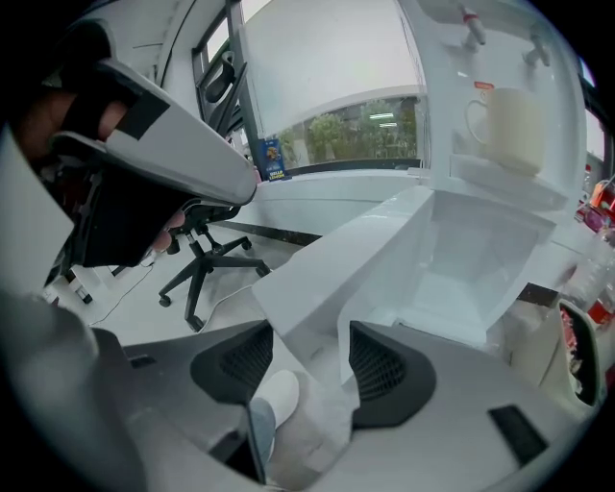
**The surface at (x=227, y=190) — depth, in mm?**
67 mm

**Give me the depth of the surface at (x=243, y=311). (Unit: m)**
0.548 m

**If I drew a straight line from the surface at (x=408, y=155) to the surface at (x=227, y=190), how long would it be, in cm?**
88.8 cm

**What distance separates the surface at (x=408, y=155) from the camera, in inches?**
22.9 in

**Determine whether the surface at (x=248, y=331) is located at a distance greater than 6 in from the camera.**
nope

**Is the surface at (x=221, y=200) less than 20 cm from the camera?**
yep

